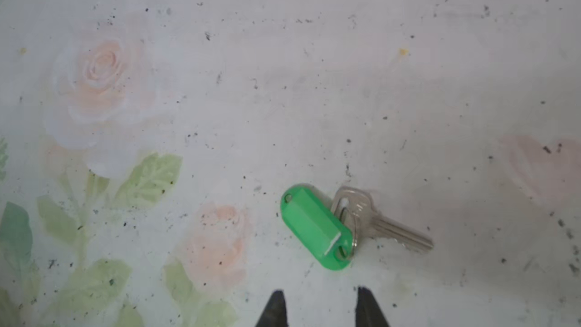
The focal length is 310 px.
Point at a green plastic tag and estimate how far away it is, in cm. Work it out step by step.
Location: (318, 229)
Edge pixels: (284, 194), (349, 261)
Size in the image = sqrt((349 - 284)^2 + (261 - 194)^2) = 93 px
Actual size ≈ 4.8 cm
Depth = focal length * actual size / size in the image = 310 * 4.8 / 93 = 16.0 cm
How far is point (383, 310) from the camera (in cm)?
15.1
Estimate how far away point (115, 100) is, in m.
0.216
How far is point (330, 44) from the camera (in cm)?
18.2
